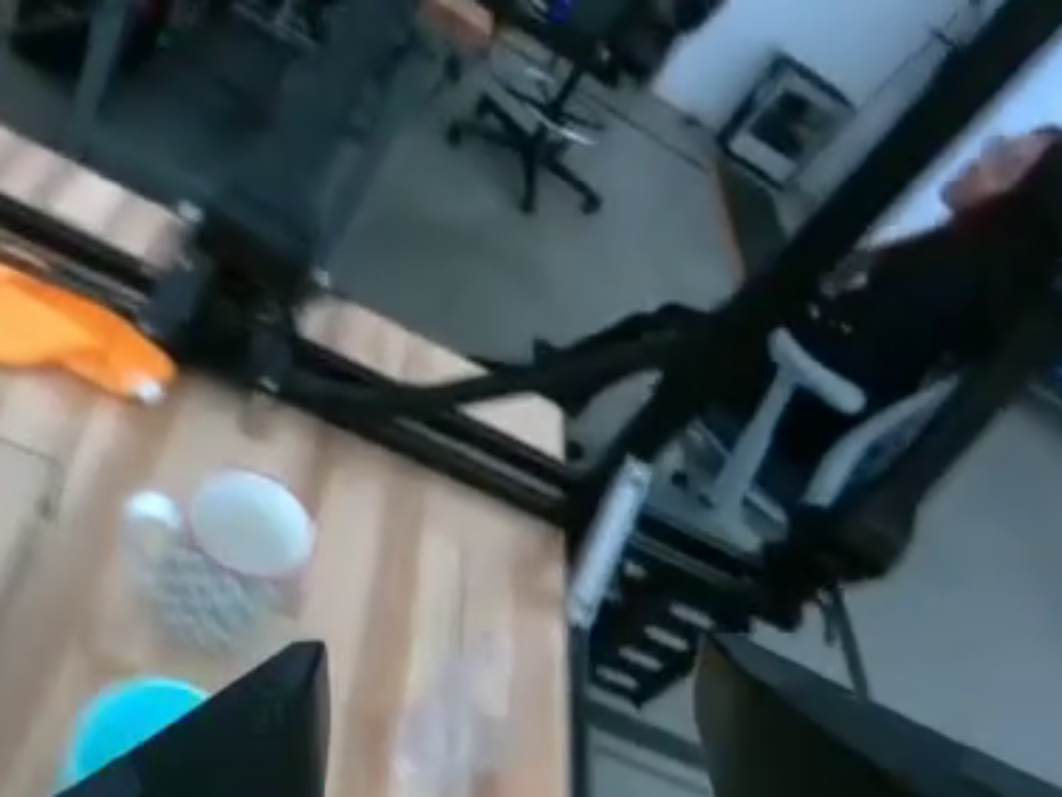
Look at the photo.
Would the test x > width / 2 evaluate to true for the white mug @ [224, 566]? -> no
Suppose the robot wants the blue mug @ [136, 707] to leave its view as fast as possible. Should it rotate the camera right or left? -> right
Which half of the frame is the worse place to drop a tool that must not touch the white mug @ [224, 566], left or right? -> left
